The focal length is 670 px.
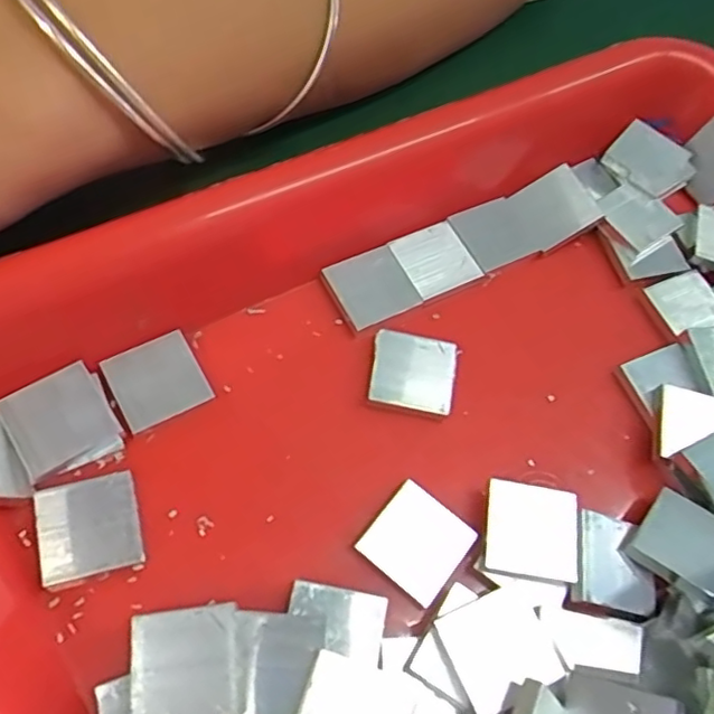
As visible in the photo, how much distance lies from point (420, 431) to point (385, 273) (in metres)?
0.04

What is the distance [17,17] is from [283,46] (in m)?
0.07

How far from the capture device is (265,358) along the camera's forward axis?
166 mm

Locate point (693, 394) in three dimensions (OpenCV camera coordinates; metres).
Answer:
(0.085, 0.010, 0.169)

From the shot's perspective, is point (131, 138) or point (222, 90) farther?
point (222, 90)

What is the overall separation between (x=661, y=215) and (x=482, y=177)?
0.174 ft

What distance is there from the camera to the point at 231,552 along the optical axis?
145 millimetres

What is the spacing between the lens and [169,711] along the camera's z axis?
0.12 metres

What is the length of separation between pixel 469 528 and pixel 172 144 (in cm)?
11.0

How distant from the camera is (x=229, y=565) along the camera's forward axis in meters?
0.14

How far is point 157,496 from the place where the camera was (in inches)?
5.81

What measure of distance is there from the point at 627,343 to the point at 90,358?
0.452ft

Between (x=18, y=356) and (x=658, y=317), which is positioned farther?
(x=658, y=317)

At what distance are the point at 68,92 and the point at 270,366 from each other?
0.07 metres

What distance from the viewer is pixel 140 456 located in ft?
0.50

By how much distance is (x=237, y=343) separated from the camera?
167 mm

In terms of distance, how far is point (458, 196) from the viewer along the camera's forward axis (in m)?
0.20

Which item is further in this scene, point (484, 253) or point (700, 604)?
point (484, 253)

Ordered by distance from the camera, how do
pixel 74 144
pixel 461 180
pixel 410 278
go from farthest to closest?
pixel 461 180 > pixel 410 278 > pixel 74 144

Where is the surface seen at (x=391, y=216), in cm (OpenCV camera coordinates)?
(0.9, -3.9, 18.5)

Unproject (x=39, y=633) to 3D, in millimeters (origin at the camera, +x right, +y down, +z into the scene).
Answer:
(-63, 55, 133)

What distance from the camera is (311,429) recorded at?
0.528 ft

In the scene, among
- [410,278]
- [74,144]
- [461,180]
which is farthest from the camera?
[461,180]
